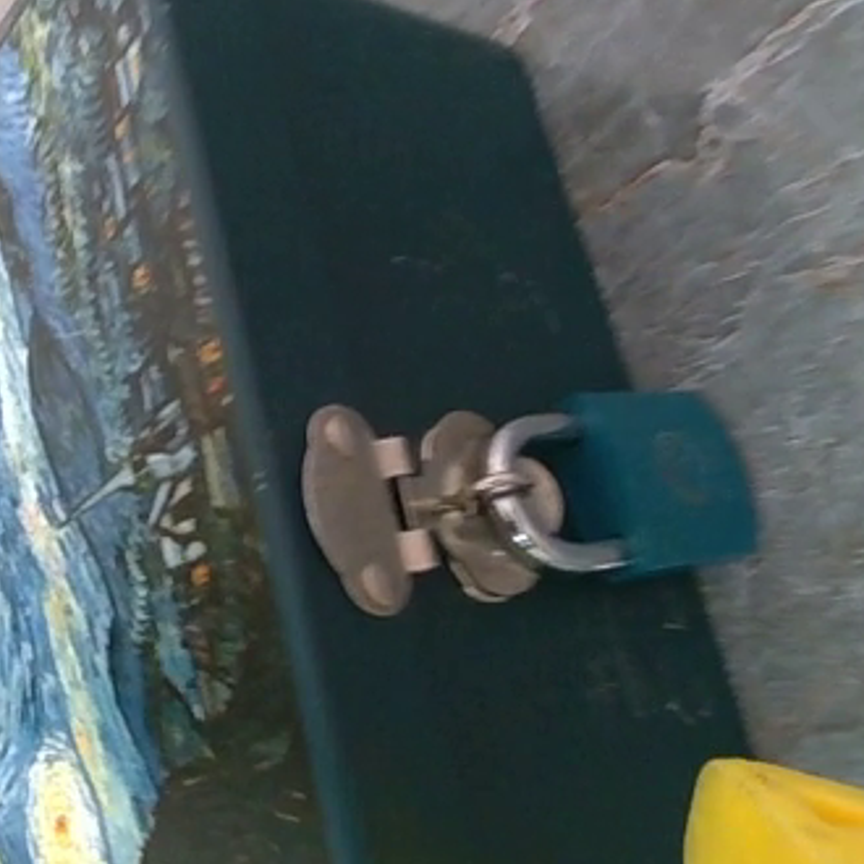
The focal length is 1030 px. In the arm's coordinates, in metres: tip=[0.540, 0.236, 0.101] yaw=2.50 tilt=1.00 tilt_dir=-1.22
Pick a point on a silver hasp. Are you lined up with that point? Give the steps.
Silver hasp: at (399, 504)
Going straight down, the gripper lands at: (421, 778)
Gap right in the picture ≈ -0.011 m
Gap up in the picture ≈ 0.027 m
Picture right, in the arm's axes = (cos(yaw), sin(yaw)) = (cos(2.50), sin(2.50)) = (-0.801, 0.598)
Picture up, in the arm's axes = (-sin(yaw), cos(yaw)) = (-0.598, -0.801)
Move = gap right · picture right + gap up · picture up = -0.011 · (-0.801, 0.598) + 0.027 · (-0.598, -0.801) = (-0.007, -0.028) m
Goal = tip + move = (0.540, 0.236) + (-0.007, -0.028) = (0.533, 0.208) m
Distance to move = √((-0.007)² + (-0.028)²) = 0.029 m
Lined up (within 0.02 m)? 0.029 ≥ 0.02, so no
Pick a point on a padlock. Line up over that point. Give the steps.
Padlock: at (663, 485)
Going straight down, the gripper lands at: (421, 778)
Gap right in the picture ≈ -0.004 m
Gap up in the picture ≈ 0.028 m
Picture right, in the arm's axes = (cos(yaw), sin(yaw)) = (cos(2.50), sin(2.50)) = (-0.801, 0.598)
Picture up, in the arm's axes = (-sin(yaw), cos(yaw)) = (-0.598, -0.801)
Move = gap right · picture right + gap up · picture up = -0.004 · (-0.801, 0.598) + 0.028 · (-0.598, -0.801) = (-0.014, -0.025) m
Goal = tip + move = (0.540, 0.236) + (-0.014, -0.025) = (0.526, 0.211) m
Distance to move = √((-0.014)² + (-0.025)²) = 0.029 m
Lined up already (within 0.02 m)? 0.029 ≥ 0.02, so no
